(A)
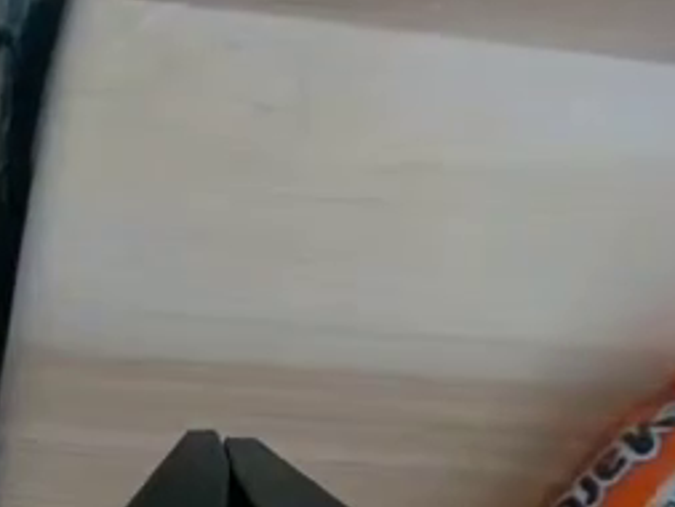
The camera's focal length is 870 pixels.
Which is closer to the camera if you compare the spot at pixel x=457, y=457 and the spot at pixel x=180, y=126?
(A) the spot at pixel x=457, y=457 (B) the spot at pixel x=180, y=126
B
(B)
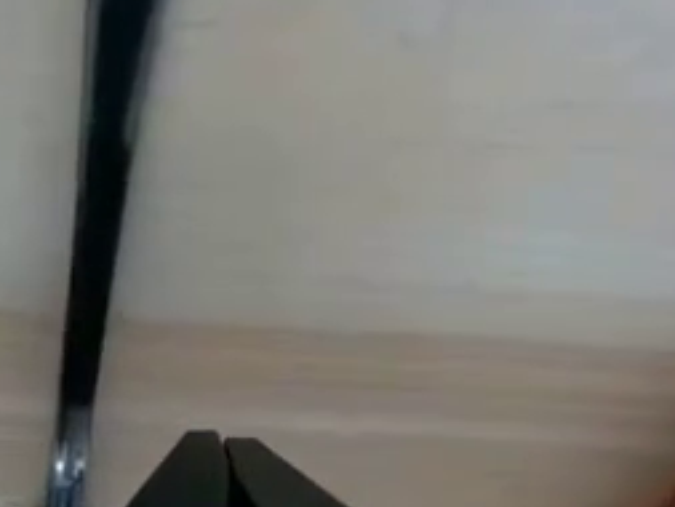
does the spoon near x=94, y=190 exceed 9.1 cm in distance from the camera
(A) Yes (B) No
A
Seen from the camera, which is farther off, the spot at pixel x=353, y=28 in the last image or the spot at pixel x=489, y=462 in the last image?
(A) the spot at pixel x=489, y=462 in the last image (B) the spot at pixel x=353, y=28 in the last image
A
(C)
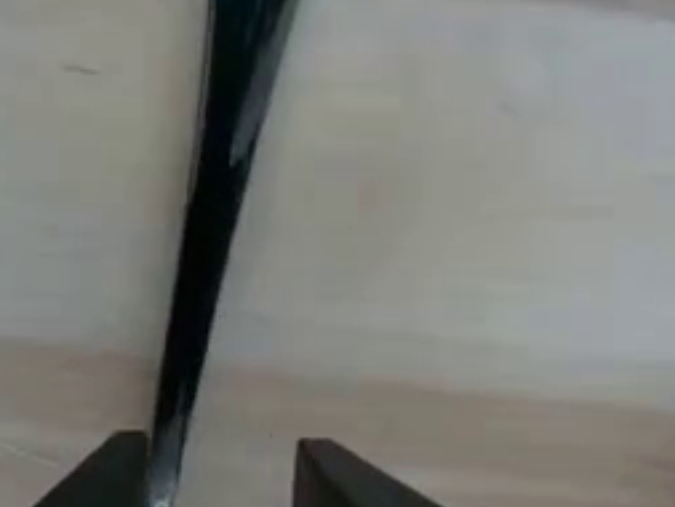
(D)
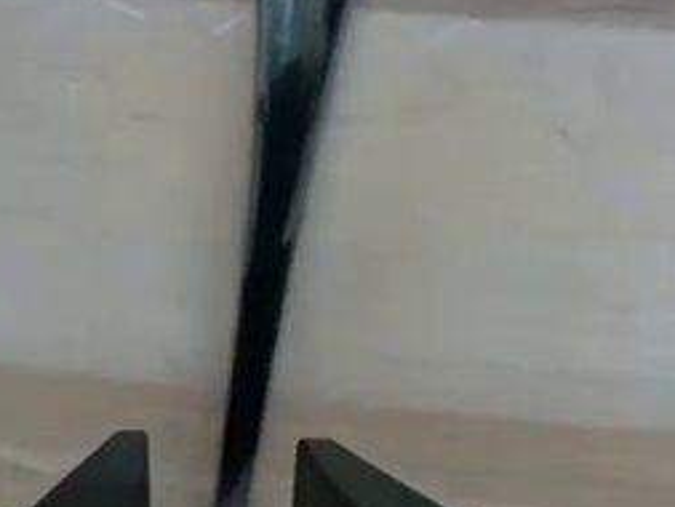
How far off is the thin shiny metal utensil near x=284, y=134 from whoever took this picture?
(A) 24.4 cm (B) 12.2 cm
B
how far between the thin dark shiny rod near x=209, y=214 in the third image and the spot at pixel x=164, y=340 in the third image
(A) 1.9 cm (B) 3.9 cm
A
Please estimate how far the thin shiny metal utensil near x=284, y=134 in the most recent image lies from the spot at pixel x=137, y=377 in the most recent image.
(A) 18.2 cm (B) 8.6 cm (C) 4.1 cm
C
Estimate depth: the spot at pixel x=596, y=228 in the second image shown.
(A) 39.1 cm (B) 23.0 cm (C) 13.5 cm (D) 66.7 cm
C
